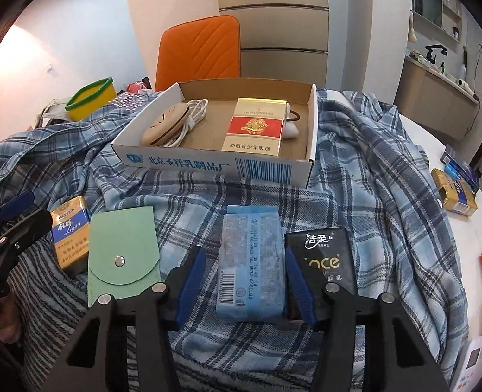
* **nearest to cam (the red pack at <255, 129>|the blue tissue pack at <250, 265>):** the blue tissue pack
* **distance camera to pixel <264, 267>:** 4.5 inches
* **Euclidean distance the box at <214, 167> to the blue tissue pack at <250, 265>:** 3.9 inches
